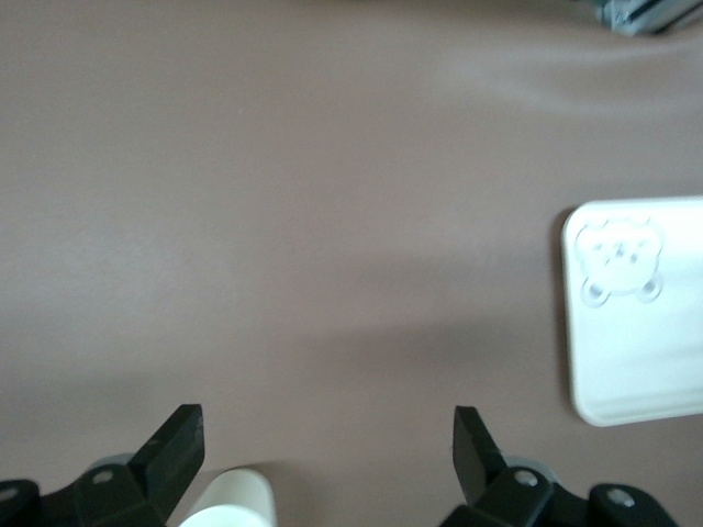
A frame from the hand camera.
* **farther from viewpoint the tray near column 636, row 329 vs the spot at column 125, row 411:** The tray near column 636, row 329
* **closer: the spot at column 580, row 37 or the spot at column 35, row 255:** The spot at column 35, row 255
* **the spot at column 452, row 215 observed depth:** 0.41 meters
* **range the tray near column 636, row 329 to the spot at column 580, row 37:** 0.31 meters
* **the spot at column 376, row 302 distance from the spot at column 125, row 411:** 0.24 meters
